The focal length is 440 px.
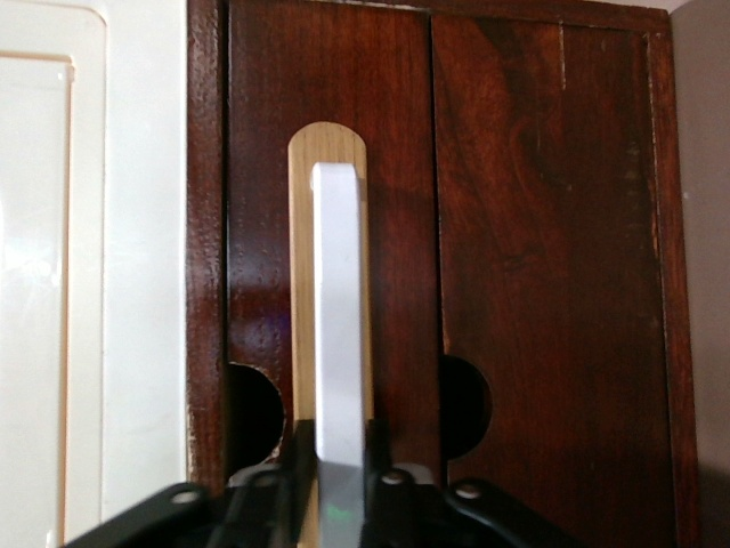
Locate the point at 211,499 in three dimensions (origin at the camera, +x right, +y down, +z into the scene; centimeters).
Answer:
(-4.0, 5.6, 11.2)

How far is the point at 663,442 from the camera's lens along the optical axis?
18.1 cm

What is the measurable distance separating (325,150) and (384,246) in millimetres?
41

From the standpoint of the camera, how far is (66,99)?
6.04 inches

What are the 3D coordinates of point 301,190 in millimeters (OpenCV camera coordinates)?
(-24, -32, 157)

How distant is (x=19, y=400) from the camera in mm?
148

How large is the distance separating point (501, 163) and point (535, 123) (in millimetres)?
23

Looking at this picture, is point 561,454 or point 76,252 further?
point 561,454

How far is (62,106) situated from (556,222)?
7.36 inches

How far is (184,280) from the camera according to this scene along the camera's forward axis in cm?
15.6

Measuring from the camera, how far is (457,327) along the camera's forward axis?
0.17 m

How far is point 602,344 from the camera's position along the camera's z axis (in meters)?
0.18

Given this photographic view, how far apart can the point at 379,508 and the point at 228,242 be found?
0.10 metres

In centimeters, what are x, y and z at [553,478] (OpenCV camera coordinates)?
(7.3, 7.8, 17.3)

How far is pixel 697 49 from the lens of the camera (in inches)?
7.07

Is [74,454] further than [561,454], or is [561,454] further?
[561,454]

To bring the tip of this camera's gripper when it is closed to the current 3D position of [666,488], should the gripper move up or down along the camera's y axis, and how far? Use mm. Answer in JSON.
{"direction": "down", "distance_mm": 33}

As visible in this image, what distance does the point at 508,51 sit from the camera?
0.18 metres

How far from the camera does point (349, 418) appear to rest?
5.23 inches

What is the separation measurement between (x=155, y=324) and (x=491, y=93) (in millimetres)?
154

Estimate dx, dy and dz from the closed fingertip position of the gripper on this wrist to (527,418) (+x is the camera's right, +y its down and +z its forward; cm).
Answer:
(7.4, 0.1, 0.8)

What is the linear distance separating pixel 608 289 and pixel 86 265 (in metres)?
0.20

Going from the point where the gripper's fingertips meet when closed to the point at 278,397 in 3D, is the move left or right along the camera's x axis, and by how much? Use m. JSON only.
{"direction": "left", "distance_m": 0.020}

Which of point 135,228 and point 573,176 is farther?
point 573,176

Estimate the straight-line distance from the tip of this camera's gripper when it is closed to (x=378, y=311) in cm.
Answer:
4.4
